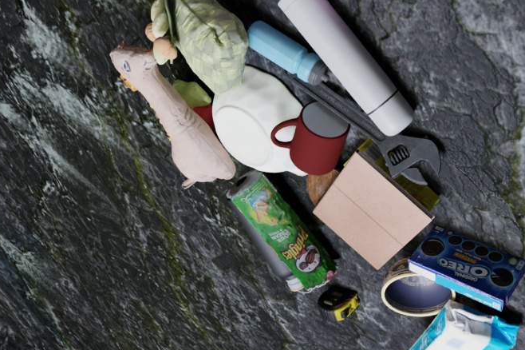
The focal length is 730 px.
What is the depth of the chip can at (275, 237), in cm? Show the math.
Edges: (240, 176), (324, 285)
Actual size across the view ≈ 23.0 cm
Apparent size = √((324 - 240)² + (285 - 176)²) = 138 px
Distance = focal length × actual size / apparent size = 730 × 23.0 / 138 = 121.7 cm
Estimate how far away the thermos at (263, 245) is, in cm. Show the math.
Edges: (233, 210), (301, 291)
Actual size across the view ≈ 18.7 cm
Apparent size = √((301 - 233)² + (291 - 210)²) = 106 px
Distance = focal length × actual size / apparent size = 730 × 18.7 / 106 = 128.8 cm
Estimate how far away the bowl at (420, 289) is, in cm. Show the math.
Edges: (387, 272), (440, 310)
Actual size across the view ≈ 10.0 cm
Apparent size = √((440 - 387)² + (310 - 272)²) = 65 px
Distance = focal length × actual size / apparent size = 730 × 10.0 / 65 = 112.3 cm
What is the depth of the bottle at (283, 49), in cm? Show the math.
Edges: (248, 29), (327, 78)
Actual size across the view ≈ 12.9 cm
Apparent size = √((327 - 248)² + (78 - 29)²) = 93 px
Distance = focal length × actual size / apparent size = 730 × 12.9 / 93 = 101.3 cm
